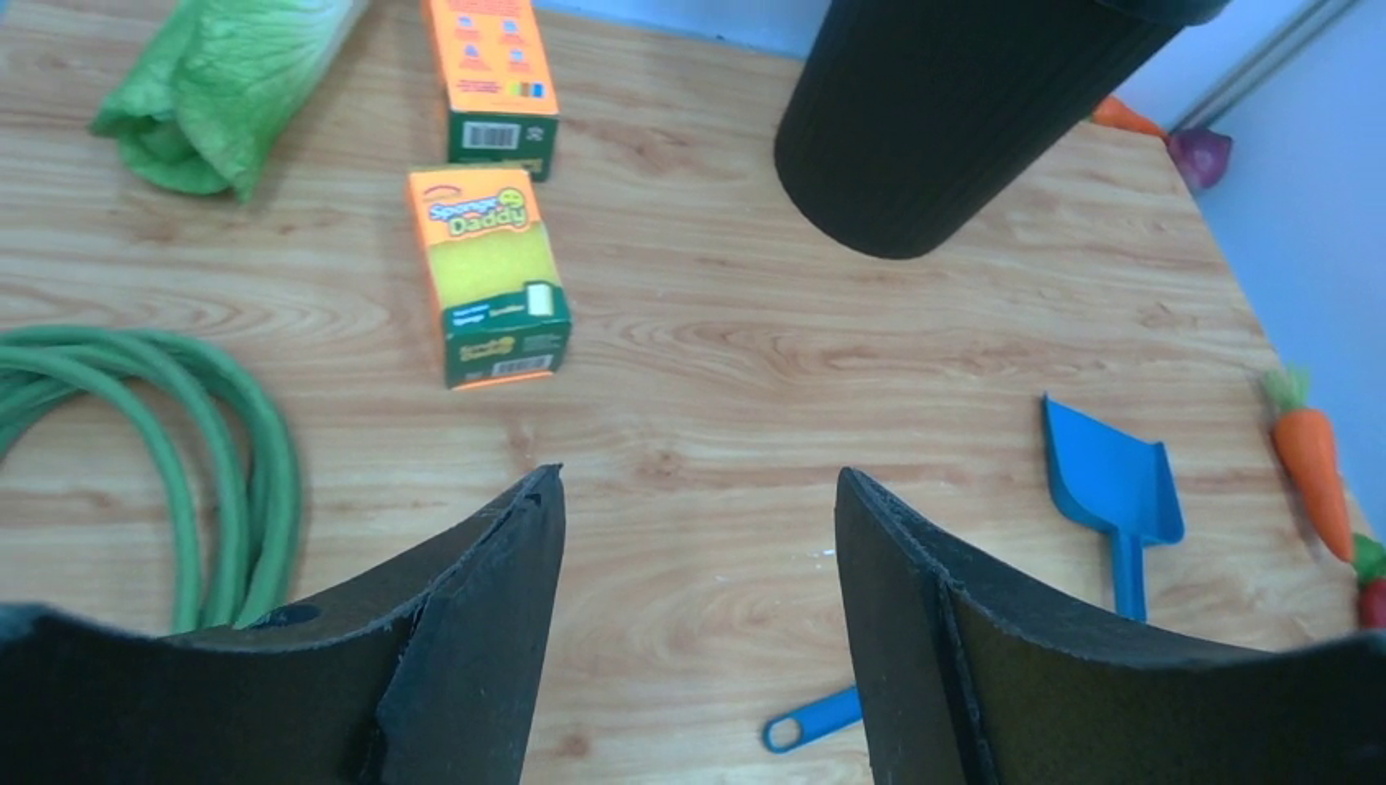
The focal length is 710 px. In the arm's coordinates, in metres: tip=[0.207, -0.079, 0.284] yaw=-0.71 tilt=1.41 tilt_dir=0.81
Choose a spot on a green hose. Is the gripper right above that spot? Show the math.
Green hose: at (64, 360)
Going straight down, the gripper lands at: (548, 674)
Gap right in the picture ≈ -0.248 m
Gap up in the picture ≈ 0.118 m
Picture right, in the arm's axes = (cos(yaw), sin(yaw)) = (cos(-0.71), sin(-0.71)) = (0.758, -0.652)
Picture up, in the arm's axes = (-sin(yaw), cos(yaw)) = (0.652, 0.758)
Move = gap right × picture right + gap up × picture up = -0.248 × (0.758, -0.652) + 0.118 × (0.652, 0.758) = (-0.111, 0.251) m
Goal = tip + move = (0.207, -0.079) + (-0.111, 0.251) = (0.096, 0.172) m
Length of the move = √((-0.111)² + 0.251²) = 0.274 m
Lined up (within 0.02 m)? 0.274 ≥ 0.02, so no
